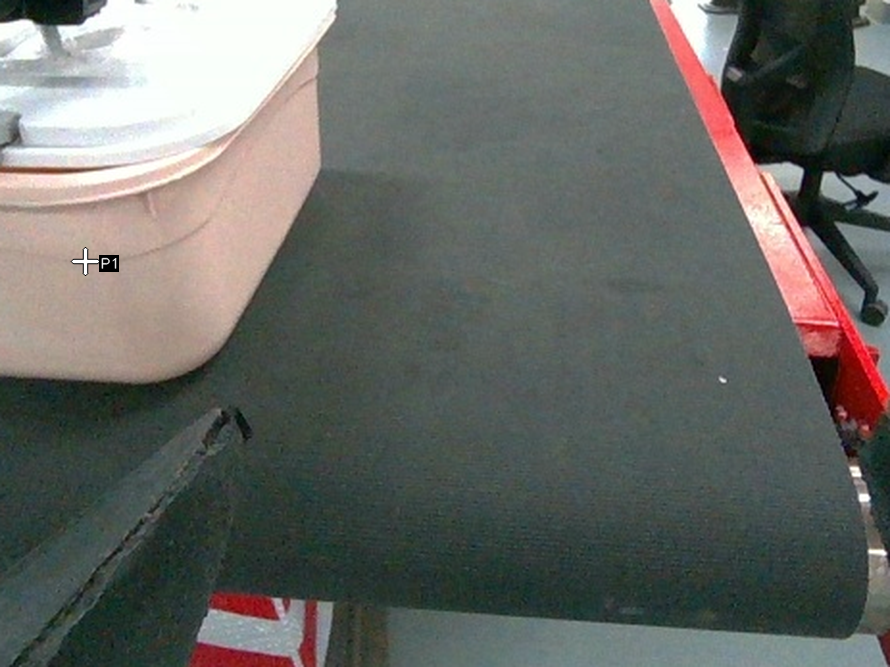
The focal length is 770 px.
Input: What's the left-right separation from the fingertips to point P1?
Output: 20 cm left to line up with point P1.
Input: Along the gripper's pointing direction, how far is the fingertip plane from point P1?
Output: Roughly 23 cm.
